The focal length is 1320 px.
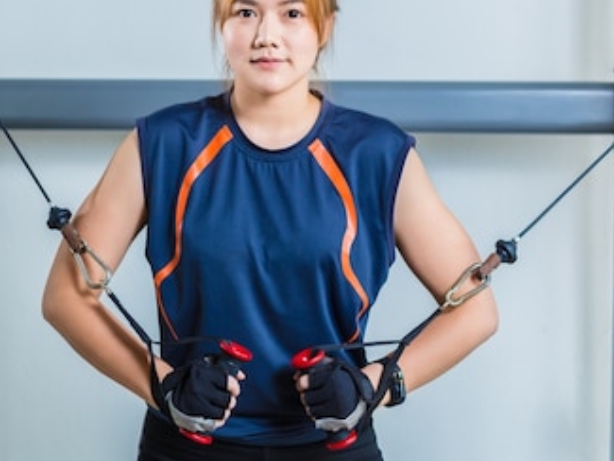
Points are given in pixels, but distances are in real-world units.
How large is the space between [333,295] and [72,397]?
116 cm

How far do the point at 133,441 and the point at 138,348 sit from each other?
102cm

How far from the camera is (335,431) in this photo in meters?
1.67

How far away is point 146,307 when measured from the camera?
269 cm

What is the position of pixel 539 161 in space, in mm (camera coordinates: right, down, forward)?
(473, -141, 2692)

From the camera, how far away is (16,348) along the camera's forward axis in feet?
9.00

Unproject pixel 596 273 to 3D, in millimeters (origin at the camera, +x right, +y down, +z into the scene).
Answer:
(590, 87, 2705)

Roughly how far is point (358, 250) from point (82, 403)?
3.88 feet

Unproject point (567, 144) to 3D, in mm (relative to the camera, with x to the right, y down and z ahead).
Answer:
(529, -175, 2683)

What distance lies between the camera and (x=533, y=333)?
271 cm

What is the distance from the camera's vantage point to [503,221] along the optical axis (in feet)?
8.88

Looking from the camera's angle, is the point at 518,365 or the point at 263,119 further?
the point at 518,365

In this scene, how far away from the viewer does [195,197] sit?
67.8 inches

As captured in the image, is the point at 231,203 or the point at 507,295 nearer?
the point at 231,203

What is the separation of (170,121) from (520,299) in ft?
3.84

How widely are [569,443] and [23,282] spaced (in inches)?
46.2

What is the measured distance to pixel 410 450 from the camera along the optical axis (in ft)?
9.00

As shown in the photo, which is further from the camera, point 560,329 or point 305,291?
point 560,329

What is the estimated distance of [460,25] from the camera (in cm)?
267

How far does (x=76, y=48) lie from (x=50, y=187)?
0.96 ft

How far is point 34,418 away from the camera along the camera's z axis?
9.03ft
